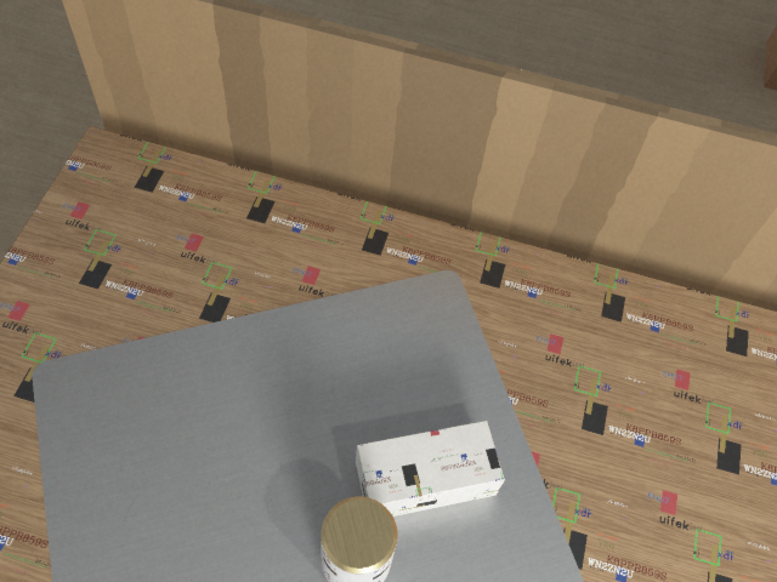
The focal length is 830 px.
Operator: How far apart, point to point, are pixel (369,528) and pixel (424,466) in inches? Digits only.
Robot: 4.5
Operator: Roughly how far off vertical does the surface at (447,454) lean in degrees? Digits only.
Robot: 90
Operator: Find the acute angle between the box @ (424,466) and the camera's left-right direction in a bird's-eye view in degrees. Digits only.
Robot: 13
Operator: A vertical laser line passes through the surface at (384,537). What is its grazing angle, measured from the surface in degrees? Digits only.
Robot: 90
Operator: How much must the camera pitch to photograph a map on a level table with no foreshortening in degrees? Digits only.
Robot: 31
